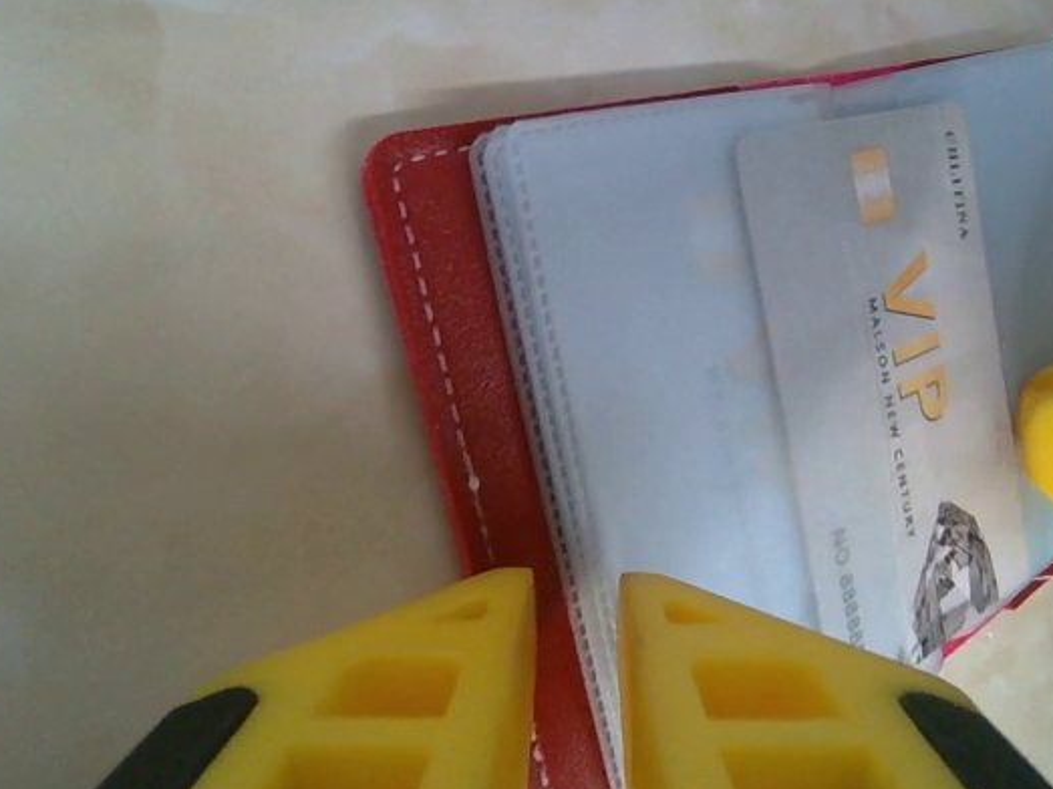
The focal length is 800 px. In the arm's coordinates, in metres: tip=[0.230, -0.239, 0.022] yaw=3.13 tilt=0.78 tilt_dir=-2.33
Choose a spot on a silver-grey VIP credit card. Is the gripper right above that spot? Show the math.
Silver-grey VIP credit card: pixel (886, 377)
Where the gripper would land: (576, 611)
Error right in the image: about 0.055 m
Error up in the image: about 0.029 m
Image right, in the arm's axes = (cos(yaw), sin(yaw)) = (cos(3.13), sin(3.13)) = (-1.000, 0.012)
Image up, in the arm's axes = (-sin(yaw), cos(yaw)) = (-0.012, -1.000)
Move = error right * image right + error up * image up = 0.055 * (-1.000, 0.012) + 0.029 * (-0.012, -1.000) = (-0.055, -0.028) m
New position = tip + move = (0.230, -0.239) + (-0.055, -0.028) = (0.175, -0.267) m
Length of the move = sqrt((-0.055)^2 + (-0.028)^2) = 0.062 m
Lined up (within 0.02 m)? 0.062 >= 0.02, so no
